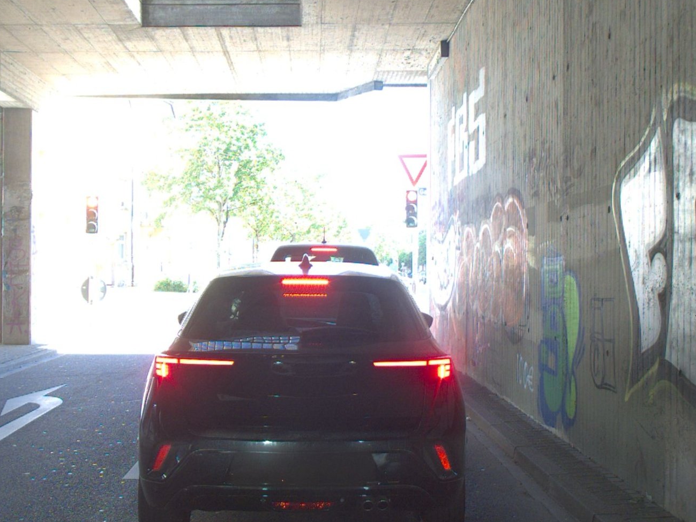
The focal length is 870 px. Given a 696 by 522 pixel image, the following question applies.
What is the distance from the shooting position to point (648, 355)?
18.6 ft

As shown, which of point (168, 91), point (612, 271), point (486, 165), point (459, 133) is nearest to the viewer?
point (612, 271)

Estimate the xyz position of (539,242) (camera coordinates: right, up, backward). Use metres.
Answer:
(1.85, 0.17, -8.40)

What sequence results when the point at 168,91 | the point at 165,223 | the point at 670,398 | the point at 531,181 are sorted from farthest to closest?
the point at 165,223 > the point at 168,91 > the point at 531,181 > the point at 670,398

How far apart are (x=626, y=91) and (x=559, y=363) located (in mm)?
2561

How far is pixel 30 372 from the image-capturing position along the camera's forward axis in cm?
1222

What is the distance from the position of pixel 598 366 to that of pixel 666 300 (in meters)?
1.32

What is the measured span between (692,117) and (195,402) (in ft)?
10.6

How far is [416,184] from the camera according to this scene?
1967 cm

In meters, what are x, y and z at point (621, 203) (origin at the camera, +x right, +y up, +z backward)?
(1.92, 0.39, -6.10)

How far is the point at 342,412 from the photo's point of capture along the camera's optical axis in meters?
4.31

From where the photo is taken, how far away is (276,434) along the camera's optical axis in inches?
164

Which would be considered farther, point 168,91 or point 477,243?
point 168,91

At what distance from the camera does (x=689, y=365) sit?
509cm

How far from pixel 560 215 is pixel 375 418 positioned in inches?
157

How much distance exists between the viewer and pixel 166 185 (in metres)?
55.3

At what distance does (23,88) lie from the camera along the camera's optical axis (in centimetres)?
1480

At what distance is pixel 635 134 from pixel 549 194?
2.08 m

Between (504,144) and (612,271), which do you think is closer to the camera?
(612,271)

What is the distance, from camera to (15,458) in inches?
269

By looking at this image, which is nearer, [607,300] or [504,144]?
[607,300]

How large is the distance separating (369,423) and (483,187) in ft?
23.5

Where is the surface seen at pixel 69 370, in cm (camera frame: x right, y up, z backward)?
(-402, -151, -1250)
